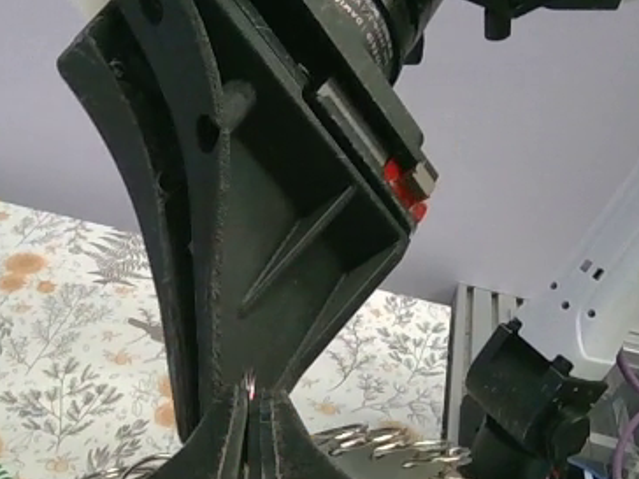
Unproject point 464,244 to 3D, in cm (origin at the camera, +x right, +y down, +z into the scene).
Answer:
(17.2, 0.8, 83.7)

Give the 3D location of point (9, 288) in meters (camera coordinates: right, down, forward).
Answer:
(-0.332, 0.052, 0.704)

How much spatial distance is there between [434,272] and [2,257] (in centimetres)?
51.5

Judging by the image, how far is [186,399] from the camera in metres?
0.171

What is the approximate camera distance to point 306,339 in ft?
0.601

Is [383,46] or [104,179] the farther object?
[104,179]

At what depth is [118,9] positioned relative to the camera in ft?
0.604

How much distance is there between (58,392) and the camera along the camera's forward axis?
0.582m

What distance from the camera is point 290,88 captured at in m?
0.177

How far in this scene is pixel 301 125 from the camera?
0.182 meters

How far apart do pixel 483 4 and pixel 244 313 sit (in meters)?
0.163

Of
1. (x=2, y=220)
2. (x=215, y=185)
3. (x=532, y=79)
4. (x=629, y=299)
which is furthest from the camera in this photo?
(x=2, y=220)

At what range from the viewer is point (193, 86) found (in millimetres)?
168

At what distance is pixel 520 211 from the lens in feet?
2.648

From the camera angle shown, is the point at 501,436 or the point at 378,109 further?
the point at 501,436

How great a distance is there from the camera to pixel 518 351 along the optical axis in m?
0.499

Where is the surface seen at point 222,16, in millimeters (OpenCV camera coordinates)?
(-24, -53, 170)

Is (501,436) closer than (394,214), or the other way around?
(394,214)

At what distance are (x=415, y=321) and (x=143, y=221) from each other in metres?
0.608

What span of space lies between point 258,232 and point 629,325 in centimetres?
37.4

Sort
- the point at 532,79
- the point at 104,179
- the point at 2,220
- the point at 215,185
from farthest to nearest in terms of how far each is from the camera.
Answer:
1. the point at 104,179
2. the point at 2,220
3. the point at 532,79
4. the point at 215,185

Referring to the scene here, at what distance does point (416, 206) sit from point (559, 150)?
0.614m

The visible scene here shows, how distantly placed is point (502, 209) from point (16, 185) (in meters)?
0.627
